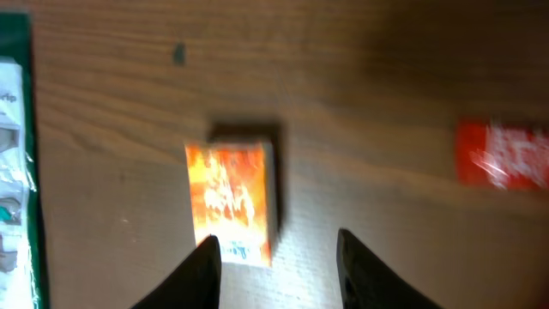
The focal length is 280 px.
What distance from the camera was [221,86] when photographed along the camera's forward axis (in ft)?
0.611

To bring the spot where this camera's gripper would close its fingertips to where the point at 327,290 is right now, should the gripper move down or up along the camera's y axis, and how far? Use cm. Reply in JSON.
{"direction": "down", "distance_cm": 6.0}

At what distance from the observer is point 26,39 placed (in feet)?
0.708

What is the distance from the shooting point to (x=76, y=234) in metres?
0.237

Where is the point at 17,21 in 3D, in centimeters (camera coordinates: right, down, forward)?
(-19.8, -10.3, 21.6)

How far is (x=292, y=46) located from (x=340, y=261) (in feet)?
0.427

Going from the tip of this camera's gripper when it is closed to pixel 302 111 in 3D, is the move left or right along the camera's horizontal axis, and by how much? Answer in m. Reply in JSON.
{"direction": "right", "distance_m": 0.019}

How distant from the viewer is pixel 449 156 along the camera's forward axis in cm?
16.0

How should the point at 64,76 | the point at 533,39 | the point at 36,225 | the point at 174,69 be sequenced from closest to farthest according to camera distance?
the point at 533,39 → the point at 174,69 → the point at 64,76 → the point at 36,225

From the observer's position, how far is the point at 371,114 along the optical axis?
16.7cm

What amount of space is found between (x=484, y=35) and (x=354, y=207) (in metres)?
0.119

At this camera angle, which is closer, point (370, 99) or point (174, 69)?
point (370, 99)

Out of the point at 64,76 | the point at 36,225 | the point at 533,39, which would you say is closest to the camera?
the point at 533,39

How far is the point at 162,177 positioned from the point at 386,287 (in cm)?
18.4

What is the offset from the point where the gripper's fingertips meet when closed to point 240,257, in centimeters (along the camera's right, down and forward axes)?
(-1.9, 2.8, 7.4)

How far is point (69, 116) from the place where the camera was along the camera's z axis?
0.219 meters

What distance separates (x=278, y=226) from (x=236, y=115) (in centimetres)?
8.1

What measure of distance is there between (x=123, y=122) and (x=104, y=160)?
36 millimetres

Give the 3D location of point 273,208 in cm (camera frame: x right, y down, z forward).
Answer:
(0.1, 3.5, 18.0)

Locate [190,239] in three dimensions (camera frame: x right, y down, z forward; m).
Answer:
(-0.062, 0.066, 0.211)

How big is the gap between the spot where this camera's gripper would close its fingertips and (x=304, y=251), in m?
0.103

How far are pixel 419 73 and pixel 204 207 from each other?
14.8cm

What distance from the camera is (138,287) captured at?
0.755 ft

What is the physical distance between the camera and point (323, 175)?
17.9cm

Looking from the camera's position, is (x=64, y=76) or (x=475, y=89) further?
(x=64, y=76)

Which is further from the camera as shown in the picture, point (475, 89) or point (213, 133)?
point (213, 133)

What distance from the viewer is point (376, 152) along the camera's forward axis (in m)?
0.169
